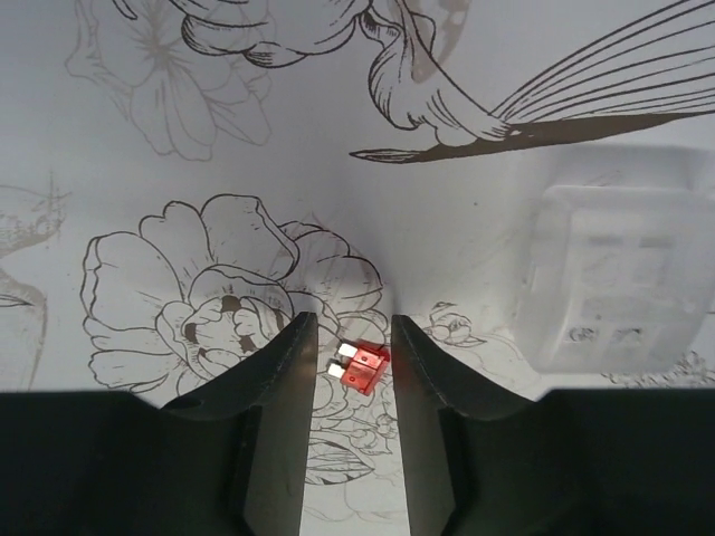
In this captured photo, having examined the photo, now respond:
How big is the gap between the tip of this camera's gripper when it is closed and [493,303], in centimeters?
5.5

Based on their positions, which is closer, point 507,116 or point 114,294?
point 507,116

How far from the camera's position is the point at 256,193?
0.134 meters

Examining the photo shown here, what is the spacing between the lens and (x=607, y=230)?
14.4cm

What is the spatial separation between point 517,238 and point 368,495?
0.133 meters

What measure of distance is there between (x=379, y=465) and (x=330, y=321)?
3.01 inches

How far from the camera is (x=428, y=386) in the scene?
84 mm

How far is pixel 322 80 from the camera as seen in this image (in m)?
0.121

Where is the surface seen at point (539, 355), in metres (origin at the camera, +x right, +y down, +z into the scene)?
(0.066, 0.032, 0.160)

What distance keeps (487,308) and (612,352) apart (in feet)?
0.181

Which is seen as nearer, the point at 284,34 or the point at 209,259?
the point at 284,34

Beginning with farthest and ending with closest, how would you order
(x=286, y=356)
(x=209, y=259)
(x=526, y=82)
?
(x=209, y=259)
(x=526, y=82)
(x=286, y=356)

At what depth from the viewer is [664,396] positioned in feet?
0.112

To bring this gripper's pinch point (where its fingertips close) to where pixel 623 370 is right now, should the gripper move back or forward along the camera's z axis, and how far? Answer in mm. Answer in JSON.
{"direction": "forward", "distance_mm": 19}

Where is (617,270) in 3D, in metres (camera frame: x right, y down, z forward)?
(0.090, 0.000, 0.150)

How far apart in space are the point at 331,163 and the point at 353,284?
0.041 m

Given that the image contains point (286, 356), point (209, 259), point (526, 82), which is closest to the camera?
point (286, 356)

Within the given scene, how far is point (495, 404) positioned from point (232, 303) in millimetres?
103

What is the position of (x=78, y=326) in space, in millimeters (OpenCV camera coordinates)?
(-98, 20, 152)

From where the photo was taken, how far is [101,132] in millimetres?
124

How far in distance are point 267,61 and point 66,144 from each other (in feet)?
0.209

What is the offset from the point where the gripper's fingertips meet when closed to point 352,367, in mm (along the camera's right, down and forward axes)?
(4, 19, 13)

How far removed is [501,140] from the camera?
130 millimetres

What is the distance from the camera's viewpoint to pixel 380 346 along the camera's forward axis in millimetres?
161

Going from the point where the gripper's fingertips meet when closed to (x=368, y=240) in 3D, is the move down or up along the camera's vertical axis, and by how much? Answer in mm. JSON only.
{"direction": "up", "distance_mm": 27}

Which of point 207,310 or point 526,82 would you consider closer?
point 526,82

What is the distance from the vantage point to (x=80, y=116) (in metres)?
0.122
